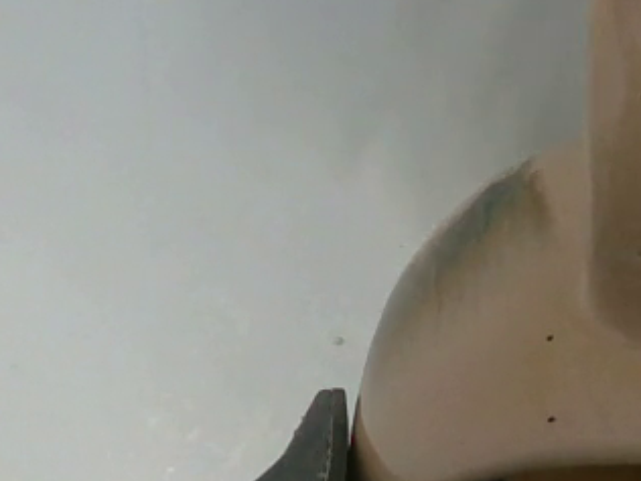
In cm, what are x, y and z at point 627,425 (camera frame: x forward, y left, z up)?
(7.9, -3.2, -1.9)

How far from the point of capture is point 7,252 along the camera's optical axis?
21.2 centimetres

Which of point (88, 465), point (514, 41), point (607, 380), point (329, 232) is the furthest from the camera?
point (88, 465)

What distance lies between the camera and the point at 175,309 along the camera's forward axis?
0.690ft

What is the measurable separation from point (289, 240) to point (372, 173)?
27 millimetres

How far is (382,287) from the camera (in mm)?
196

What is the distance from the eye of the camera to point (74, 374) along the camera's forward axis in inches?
8.93

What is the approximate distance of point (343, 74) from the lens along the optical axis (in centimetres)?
17.5

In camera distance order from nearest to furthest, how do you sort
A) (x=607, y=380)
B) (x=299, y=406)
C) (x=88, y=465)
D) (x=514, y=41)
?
1. (x=607, y=380)
2. (x=514, y=41)
3. (x=299, y=406)
4. (x=88, y=465)

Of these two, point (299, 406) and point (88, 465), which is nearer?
point (299, 406)

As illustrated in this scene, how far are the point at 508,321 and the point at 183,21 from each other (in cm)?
11.2

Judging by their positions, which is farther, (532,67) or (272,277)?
(272,277)

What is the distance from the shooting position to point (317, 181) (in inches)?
7.37

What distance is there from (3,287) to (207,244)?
0.06 meters

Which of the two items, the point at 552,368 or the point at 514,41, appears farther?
the point at 514,41

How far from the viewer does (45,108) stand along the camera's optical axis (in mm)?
192

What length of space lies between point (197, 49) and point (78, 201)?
0.05 m

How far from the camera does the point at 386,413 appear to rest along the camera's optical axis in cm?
10.5

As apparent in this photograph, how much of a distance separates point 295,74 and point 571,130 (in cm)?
6.1

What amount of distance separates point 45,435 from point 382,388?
0.536ft

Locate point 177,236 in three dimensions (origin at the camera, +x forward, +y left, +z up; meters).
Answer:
(0.201, 0.035, 0.001)

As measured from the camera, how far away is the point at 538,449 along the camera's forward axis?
8.3cm

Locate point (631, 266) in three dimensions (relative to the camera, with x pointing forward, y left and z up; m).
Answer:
(0.083, -0.034, -0.003)
